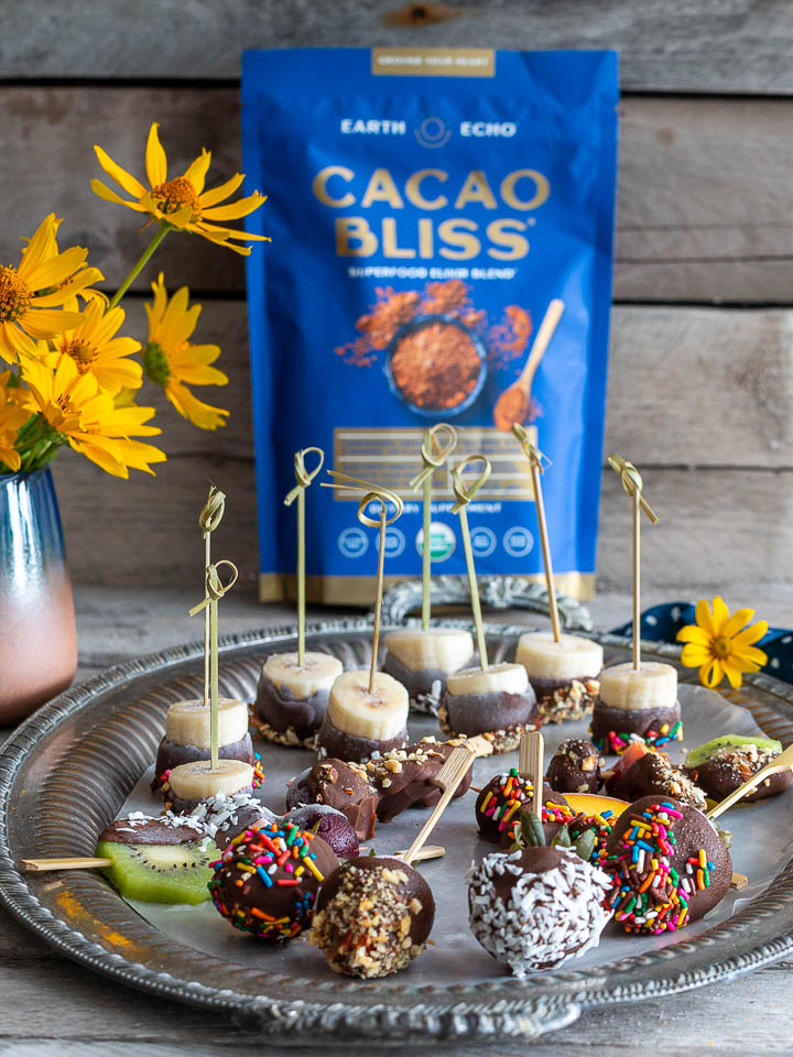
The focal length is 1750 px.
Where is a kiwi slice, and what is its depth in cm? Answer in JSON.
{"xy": [160, 870], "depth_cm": 53.2}
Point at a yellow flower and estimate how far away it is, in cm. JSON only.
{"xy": [182, 196], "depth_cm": 59.9}
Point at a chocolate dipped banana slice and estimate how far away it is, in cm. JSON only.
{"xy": [490, 705], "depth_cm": 62.8}
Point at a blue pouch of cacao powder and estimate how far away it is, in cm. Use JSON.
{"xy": [427, 298], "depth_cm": 77.0}
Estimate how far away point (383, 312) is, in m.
0.771
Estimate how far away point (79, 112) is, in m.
0.790
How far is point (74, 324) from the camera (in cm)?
58.0
